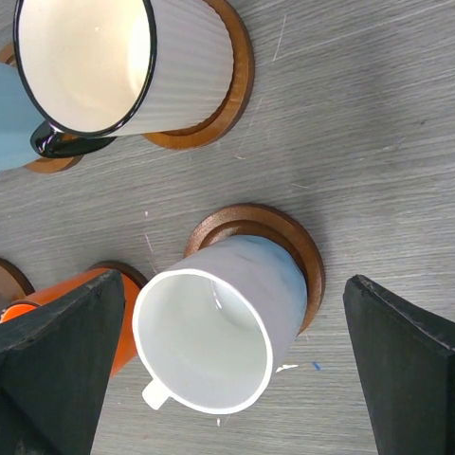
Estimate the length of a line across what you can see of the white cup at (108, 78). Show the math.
True size ≈ 12.0 cm
Edge pixels: (22, 78), (231, 78)
Apparent size = 231 - 22 = 209 px
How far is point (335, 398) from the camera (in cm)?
31.2
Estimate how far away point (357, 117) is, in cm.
25.5
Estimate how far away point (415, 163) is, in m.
0.25
